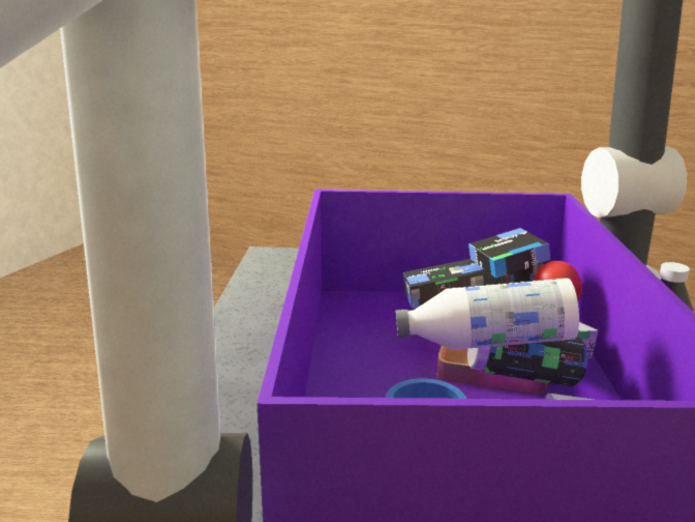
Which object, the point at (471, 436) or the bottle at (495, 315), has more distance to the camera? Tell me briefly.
I'd go with the bottle at (495, 315).
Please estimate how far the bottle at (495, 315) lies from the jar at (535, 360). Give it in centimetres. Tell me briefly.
About 9.6 centimeters apart.
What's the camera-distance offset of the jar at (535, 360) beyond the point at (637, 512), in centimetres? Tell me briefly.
22.8 centimeters.
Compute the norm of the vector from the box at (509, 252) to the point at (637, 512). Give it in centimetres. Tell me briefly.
~42.0 centimeters
